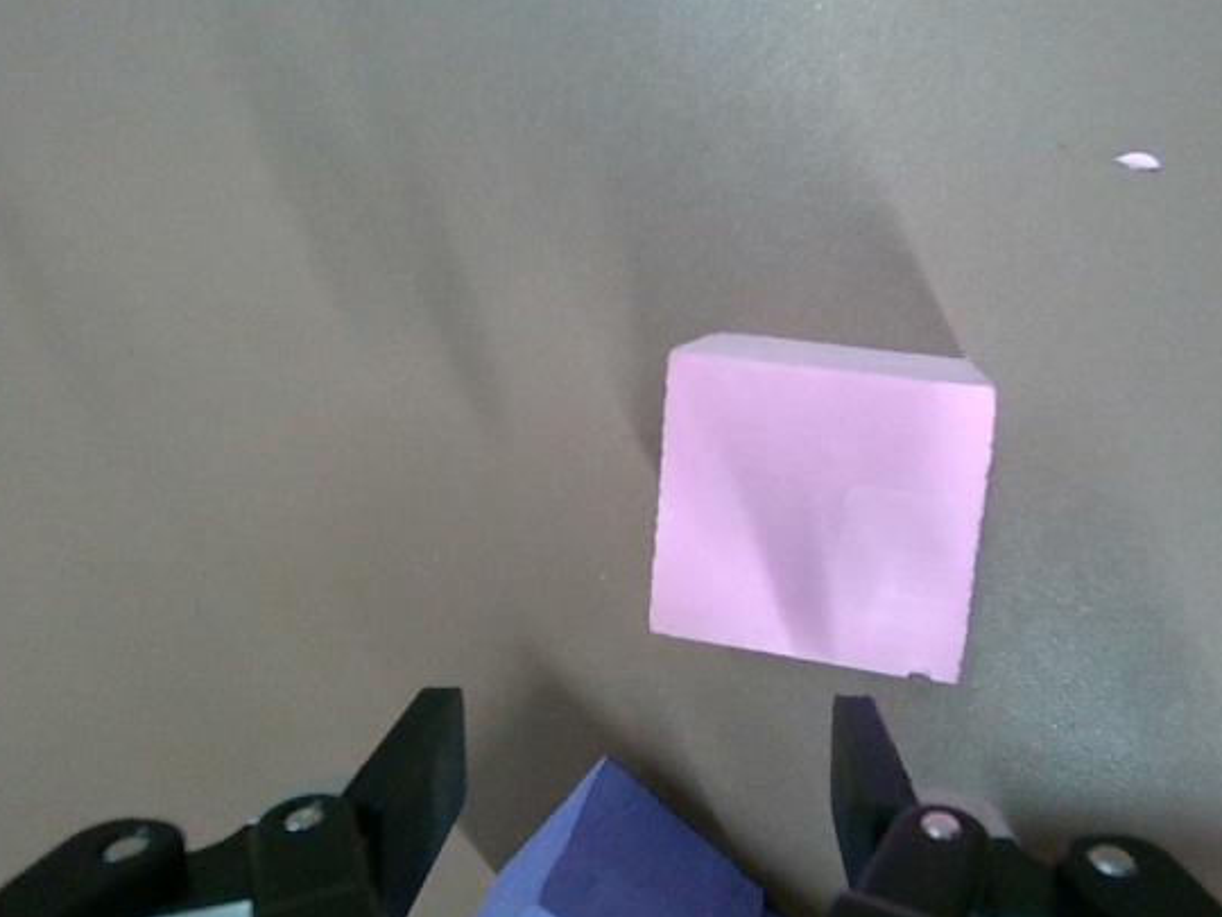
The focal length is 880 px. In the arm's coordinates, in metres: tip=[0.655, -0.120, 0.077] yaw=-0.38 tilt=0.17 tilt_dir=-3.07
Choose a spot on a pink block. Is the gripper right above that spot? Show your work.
Pink block: at (822, 467)
Where the gripper would land: (710, 600)
Offset right in the image ≈ 0.032 m
Offset up in the image ≈ 0.052 m
Image right, in the arm's axes = (cos(yaw), sin(yaw)) = (cos(-0.38), sin(-0.38)) = (0.929, -0.371)
Image up, in the arm's axes = (-sin(yaw), cos(yaw)) = (0.371, 0.929)
Move = offset right * image right + offset up * image up = 0.032 * (0.929, -0.371) + 0.052 * (0.371, 0.929) = (0.049, 0.036) m
New position = tip + move = (0.655, -0.120) + (0.049, 0.036) = (0.704, -0.084) m
Length of the move = sqrt(0.049^2 + 0.036^2) = 0.061 m
Lined up (within 0.02 m)? 0.061 >= 0.02, so no
